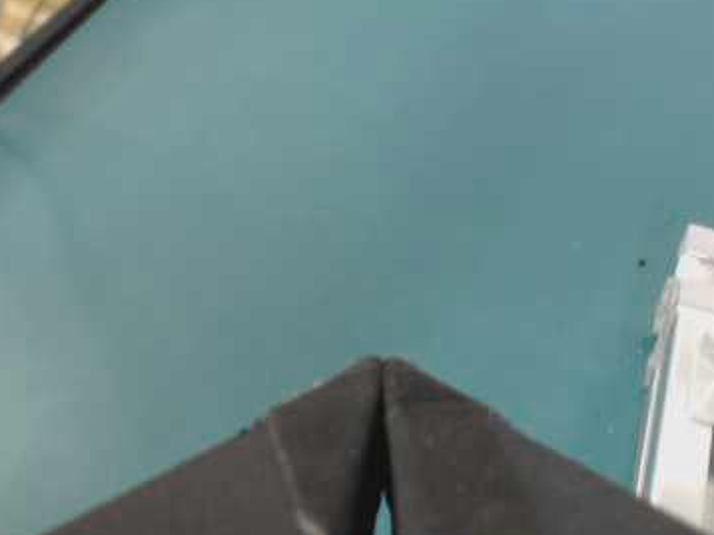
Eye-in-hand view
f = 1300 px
farther from camera (point (x=6, y=144) vs point (x=679, y=392)):
point (x=6, y=144)
depth of point (x=252, y=236) (inches):
13.4
estimated depth of point (x=22, y=92) (inches):
14.9
point (x=643, y=360) z distance from camera (inches):
12.5
depth at point (x=340, y=112) (inches):
15.0
distance from point (x=32, y=104) to point (x=6, y=144) (inches):
0.7
point (x=340, y=112) to point (x=679, y=392) dist (inches):
5.8
